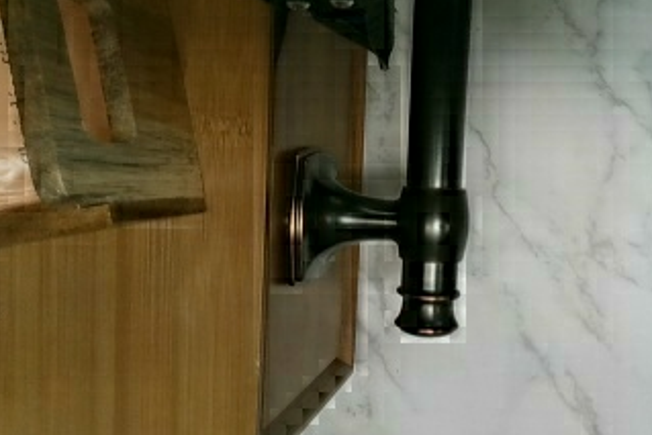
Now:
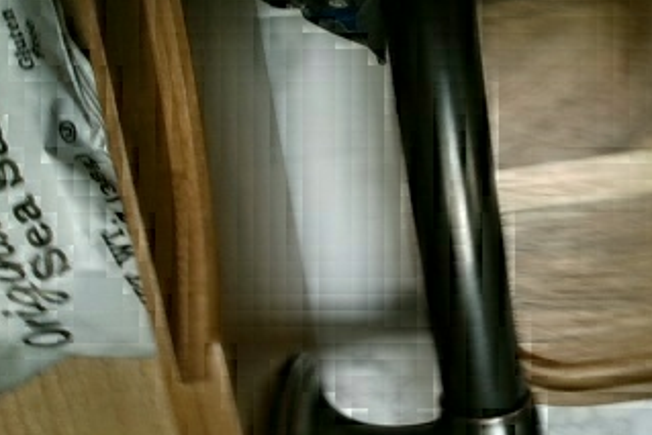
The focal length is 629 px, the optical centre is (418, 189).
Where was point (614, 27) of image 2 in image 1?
out of view
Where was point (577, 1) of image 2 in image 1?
out of view
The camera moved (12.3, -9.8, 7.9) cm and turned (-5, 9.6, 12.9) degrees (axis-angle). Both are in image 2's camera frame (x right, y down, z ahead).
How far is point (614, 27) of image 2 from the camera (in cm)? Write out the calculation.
Same point in image 1: out of view, so can't triangulate
Depth ≈ 20.6 cm
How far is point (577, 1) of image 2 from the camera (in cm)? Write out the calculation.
Same point in image 1: out of view, so can't triangulate
Depth ≈ 20.5 cm
